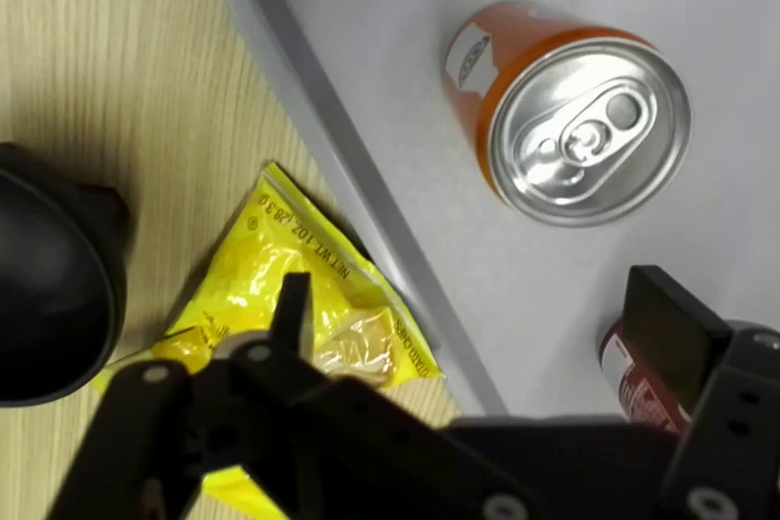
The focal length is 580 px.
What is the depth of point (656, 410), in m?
0.248
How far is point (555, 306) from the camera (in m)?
0.300
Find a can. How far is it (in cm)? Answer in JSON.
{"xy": [565, 92], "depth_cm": 15.2}
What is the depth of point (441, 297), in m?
0.296
